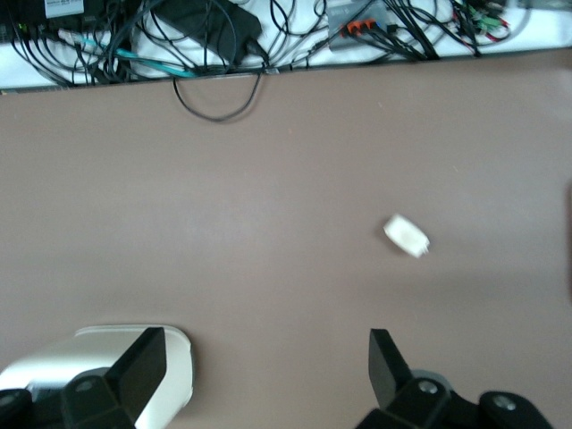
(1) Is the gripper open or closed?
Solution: The gripper is open.
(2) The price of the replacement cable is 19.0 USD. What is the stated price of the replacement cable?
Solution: The stated price of the replacement cable is 19.0 USD.
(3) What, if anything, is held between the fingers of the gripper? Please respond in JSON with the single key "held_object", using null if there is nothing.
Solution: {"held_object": null}
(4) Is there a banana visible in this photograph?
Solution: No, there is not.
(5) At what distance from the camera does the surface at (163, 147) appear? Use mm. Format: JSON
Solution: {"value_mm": 607}
